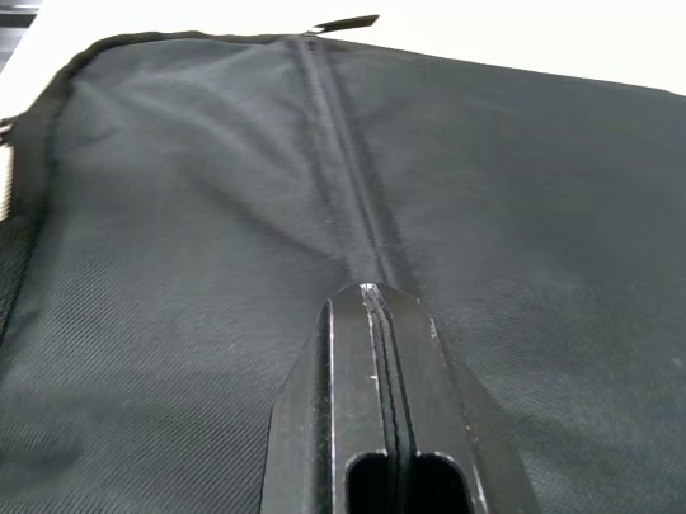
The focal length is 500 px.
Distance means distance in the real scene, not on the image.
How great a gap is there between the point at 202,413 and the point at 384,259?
55 mm

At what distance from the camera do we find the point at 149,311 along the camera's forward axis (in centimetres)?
11.6

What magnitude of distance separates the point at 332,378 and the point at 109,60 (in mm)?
218

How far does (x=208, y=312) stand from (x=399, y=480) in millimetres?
69

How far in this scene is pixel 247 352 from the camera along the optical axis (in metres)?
0.107

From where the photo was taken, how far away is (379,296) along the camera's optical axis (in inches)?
3.38

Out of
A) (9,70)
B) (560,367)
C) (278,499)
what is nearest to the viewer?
(278,499)

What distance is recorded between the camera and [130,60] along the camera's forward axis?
0.223m

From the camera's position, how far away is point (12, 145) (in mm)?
175

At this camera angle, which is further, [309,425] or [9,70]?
[9,70]

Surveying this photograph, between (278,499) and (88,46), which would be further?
(88,46)

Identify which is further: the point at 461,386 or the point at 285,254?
the point at 285,254

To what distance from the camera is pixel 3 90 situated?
0.195 meters

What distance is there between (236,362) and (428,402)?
0.176 ft

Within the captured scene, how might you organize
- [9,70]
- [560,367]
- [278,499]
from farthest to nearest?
[9,70] → [560,367] → [278,499]

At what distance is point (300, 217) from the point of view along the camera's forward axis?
0.137m

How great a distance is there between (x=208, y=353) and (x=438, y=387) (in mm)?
59

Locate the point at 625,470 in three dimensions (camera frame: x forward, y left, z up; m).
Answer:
(0.094, -0.052, -0.039)

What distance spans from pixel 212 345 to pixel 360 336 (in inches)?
1.86

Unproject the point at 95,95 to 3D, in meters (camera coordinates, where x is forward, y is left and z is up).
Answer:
(0.203, 0.103, 0.067)

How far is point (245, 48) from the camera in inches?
8.78

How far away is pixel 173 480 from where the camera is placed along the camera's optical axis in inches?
3.59

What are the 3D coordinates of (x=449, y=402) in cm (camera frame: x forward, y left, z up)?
(6.4, -1.3, -1.9)
